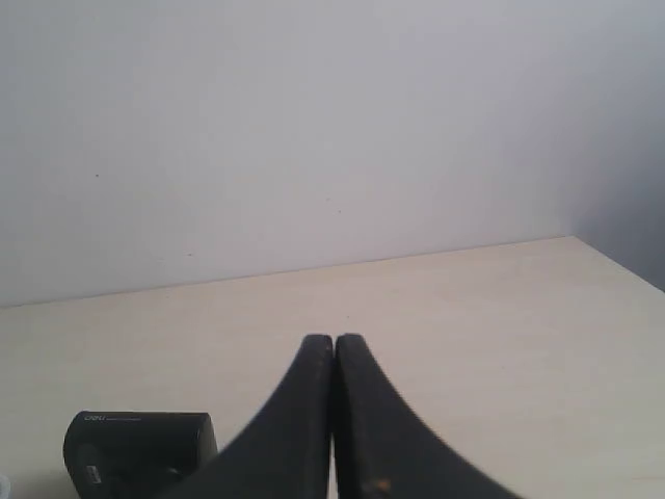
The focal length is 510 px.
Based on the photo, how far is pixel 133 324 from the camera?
1.908ft

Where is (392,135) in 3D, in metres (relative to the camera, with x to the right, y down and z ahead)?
(0.073, -0.111, 0.613)

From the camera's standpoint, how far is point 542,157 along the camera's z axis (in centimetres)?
64.6

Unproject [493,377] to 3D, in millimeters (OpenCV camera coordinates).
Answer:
(142, 131, 451)

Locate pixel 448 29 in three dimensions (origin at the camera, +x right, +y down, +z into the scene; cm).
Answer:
(12.8, -21.8, 56.5)

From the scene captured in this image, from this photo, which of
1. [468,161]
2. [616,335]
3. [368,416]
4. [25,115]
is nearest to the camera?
[368,416]

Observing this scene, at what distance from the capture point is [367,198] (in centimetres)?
64.4

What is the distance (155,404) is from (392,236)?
0.351 metres

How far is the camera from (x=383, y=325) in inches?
21.15

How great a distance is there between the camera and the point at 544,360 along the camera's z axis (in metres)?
0.468

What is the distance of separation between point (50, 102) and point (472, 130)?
47.7 cm

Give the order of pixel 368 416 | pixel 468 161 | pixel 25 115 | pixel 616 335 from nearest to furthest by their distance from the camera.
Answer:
1. pixel 368 416
2. pixel 616 335
3. pixel 25 115
4. pixel 468 161

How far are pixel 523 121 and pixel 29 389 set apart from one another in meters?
0.603

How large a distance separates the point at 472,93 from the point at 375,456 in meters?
0.584

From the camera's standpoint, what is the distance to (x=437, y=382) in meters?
0.451

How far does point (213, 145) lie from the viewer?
0.596 metres

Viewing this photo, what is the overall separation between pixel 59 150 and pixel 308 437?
0.596m

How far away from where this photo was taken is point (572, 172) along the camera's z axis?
660 millimetres

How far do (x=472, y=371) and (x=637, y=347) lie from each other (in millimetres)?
156

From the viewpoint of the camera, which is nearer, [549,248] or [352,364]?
[352,364]

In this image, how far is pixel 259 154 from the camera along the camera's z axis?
607 mm

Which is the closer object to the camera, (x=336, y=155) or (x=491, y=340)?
(x=491, y=340)

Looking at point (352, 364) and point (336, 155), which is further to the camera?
point (336, 155)
